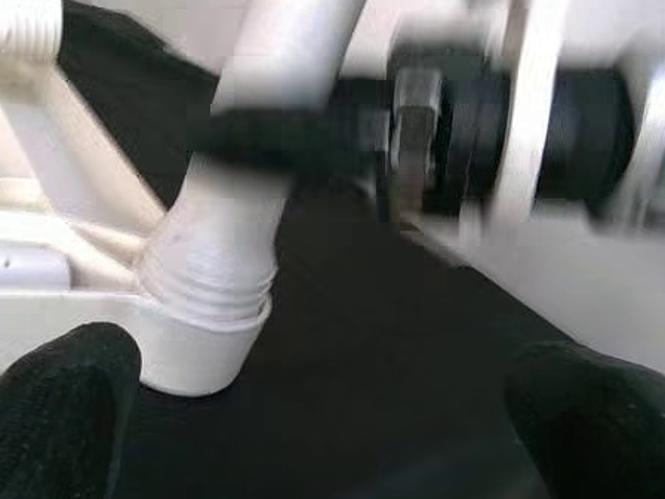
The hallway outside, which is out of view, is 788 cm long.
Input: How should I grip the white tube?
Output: Close the gripper around its smooth, round sides and avoid squeezing too hard.
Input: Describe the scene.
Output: A close, partly blurred view shows pale plastic parts against a dark surface. A dark cylindrical object with a metallic piece crosses the upper part of the view, and two dark gripper fingers show at the bottom corners.
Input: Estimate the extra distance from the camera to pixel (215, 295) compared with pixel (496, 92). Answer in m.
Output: 0.075 m
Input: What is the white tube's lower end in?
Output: A white cup-shaped holder
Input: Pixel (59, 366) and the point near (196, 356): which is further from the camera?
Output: The point near (196, 356)
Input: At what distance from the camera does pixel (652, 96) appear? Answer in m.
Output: 0.167 m
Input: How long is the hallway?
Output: 788 cm
